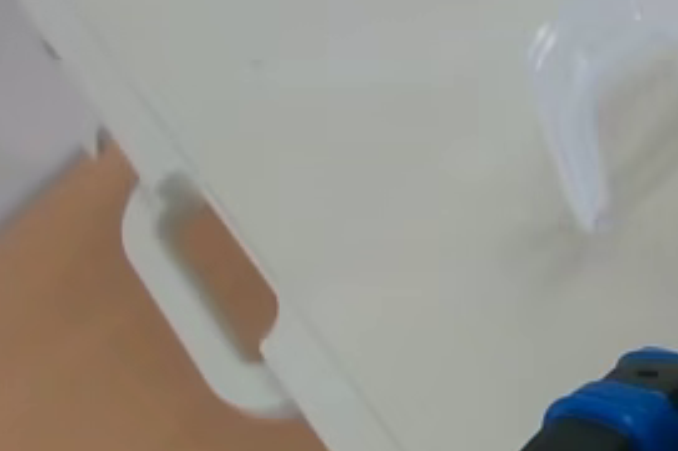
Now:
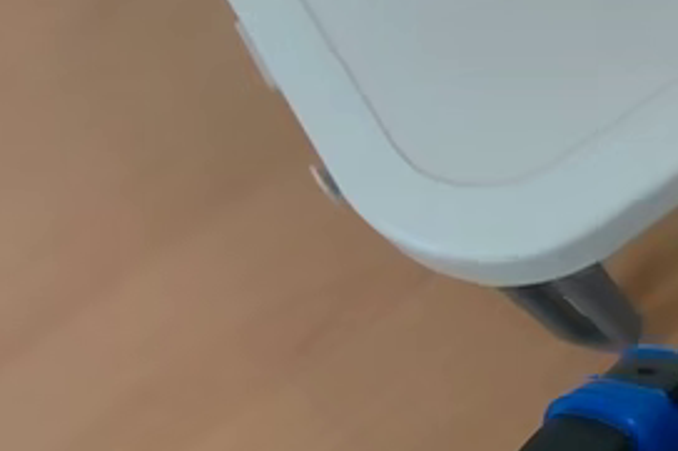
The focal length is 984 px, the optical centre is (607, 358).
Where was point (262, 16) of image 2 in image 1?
out of view
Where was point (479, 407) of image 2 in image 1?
out of view
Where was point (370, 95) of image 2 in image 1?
out of view
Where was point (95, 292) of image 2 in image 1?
out of view
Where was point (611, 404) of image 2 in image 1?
on the gripper
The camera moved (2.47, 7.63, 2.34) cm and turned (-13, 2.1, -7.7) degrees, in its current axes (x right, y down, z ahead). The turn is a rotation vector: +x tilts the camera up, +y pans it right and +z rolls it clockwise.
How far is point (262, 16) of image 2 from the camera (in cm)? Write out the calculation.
Match in image 1: out of view, so can't triangulate
Depth ≈ 30.6 cm
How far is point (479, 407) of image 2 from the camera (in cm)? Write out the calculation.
Match in image 1: out of view, so can't triangulate
Depth ≈ 51.3 cm
